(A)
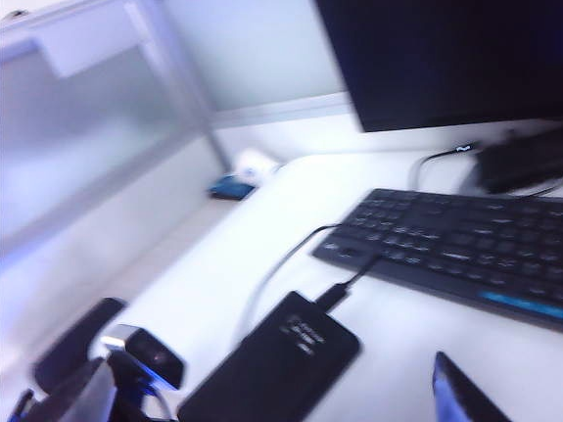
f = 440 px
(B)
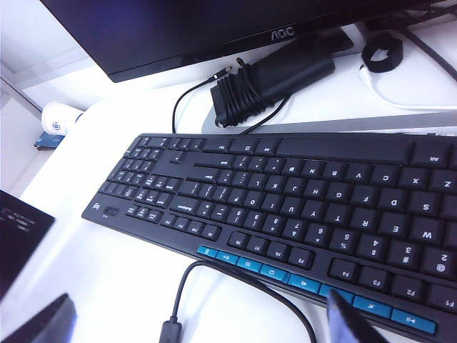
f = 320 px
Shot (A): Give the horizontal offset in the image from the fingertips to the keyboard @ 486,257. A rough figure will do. 16 cm to the right, roughly.
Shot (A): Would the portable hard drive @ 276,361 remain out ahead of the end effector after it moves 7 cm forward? yes
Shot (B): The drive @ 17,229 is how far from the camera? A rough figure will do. 38 cm.
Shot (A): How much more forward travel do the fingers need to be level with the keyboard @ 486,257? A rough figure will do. 25 cm along the approach axis.
